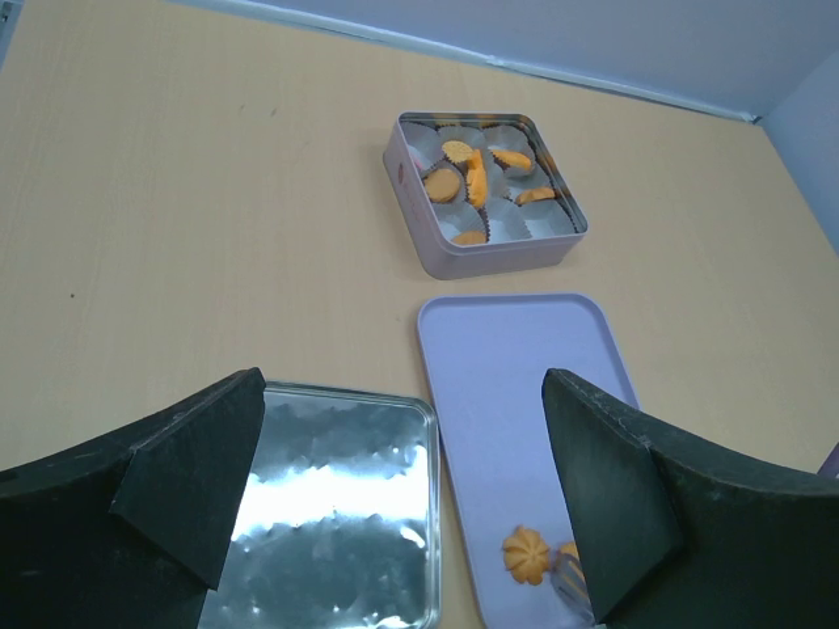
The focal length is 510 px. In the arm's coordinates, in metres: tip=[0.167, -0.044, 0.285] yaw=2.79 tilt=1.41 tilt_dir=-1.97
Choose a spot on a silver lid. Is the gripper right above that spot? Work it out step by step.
Silver lid: pixel (336, 511)
Going straight down, the gripper lands at: (305, 520)
Gap right in the picture ≈ 0.022 m
Gap up in the picture ≈ 0.007 m
Picture right, in the arm's axes = (cos(yaw), sin(yaw)) = (cos(2.79), sin(2.79)) = (-0.939, 0.344)
Picture up, in the arm's axes = (-sin(yaw), cos(yaw)) = (-0.344, -0.939)
Move = gap right * picture right + gap up * picture up = 0.022 * (-0.939, 0.344) + 0.007 * (-0.344, -0.939) = (-0.023, 0.001) m
New position = tip + move = (0.167, -0.044) + (-0.023, 0.001) = (0.144, -0.043) m
Distance to move = sqrt((-0.023)^2 + 0.001^2) = 0.023 m
Lined up (within 0.02 m)? 0.023 >= 0.02, so no
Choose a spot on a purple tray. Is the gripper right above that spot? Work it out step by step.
Purple tray: pixel (511, 355)
Going straight down, the gripper lands at: (305, 520)
Gap right in the picture ≈ 0.184 m
Gap up in the picture ≈ 0.162 m
Picture right, in the arm's axes = (cos(yaw), sin(yaw)) = (cos(2.79), sin(2.79)) = (-0.939, 0.344)
Picture up, in the arm's axes = (-sin(yaw), cos(yaw)) = (-0.344, -0.939)
Move = gap right * picture right + gap up * picture up = 0.184 * (-0.939, 0.344) + 0.162 * (-0.344, -0.939) = (-0.229, -0.089) m
New position = tip + move = (0.167, -0.044) + (-0.229, -0.089) = (-0.062, -0.133) m
Distance to move = sqrt((-0.229)^2 + (-0.089)^2) = 0.246 m
Lined up (within 0.02 m)? 0.246 >= 0.02, so no
